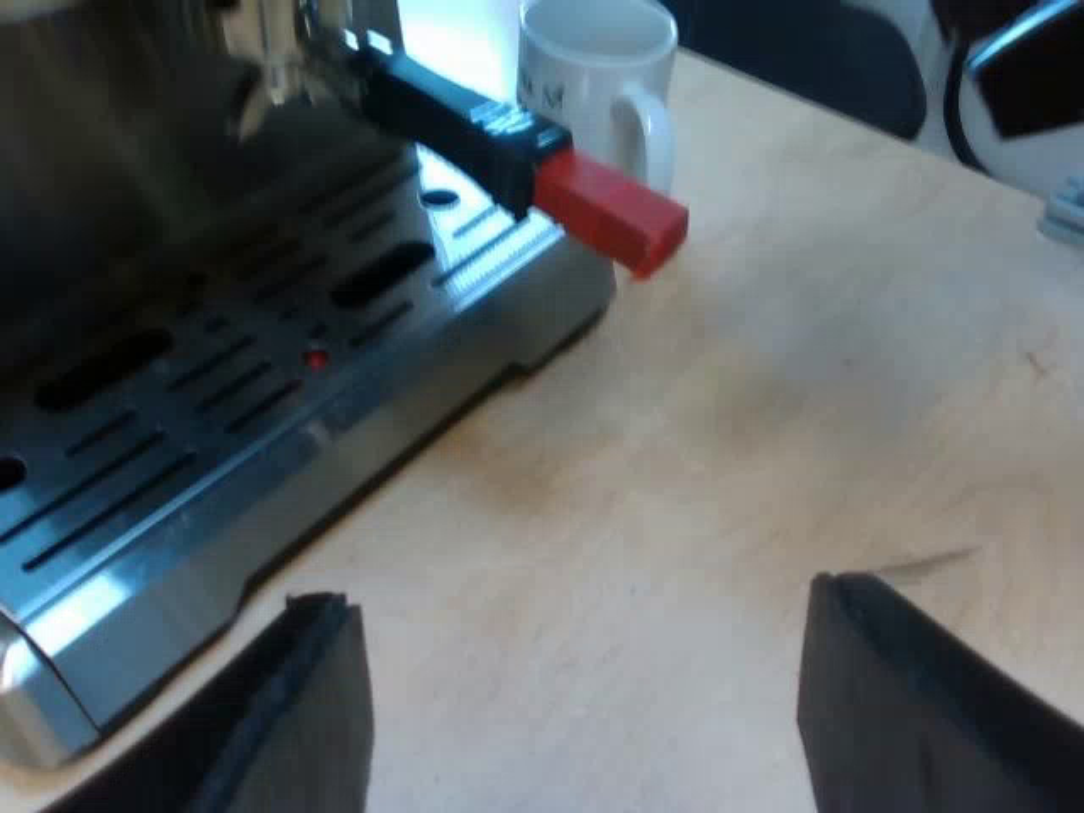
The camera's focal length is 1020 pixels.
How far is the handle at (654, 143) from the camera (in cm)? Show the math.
Real span ≈ 5.0 cm
Endpoints: (634, 89), (670, 186)
Span in the image = √((670 − 634)² + (186 − 89)²) = 103 px
Distance from the camera = focal length × real span / span in the image = 1020 × 5.0 / 103 = 49.5 cm
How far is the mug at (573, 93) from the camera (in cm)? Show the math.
Real span ≈ 7.6 cm
Endpoints: (517, 92), (664, 96)
Span in the image = √((664 − 517)² + (96 − 92)²) = 147 px
Distance from the camera = focal length × real span / span in the image = 1020 × 7.6 / 147 = 52.7 cm
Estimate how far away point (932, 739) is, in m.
0.085
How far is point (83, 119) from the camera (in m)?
0.375
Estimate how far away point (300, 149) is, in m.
0.469
